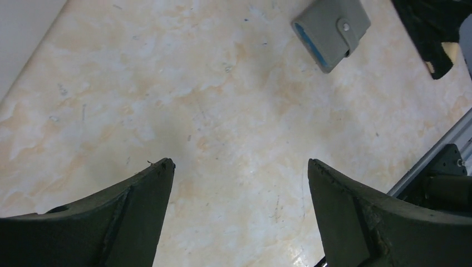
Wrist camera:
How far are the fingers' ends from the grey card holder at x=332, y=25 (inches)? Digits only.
10
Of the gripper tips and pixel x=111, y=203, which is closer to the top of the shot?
the gripper tips
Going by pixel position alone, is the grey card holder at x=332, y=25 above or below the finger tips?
above
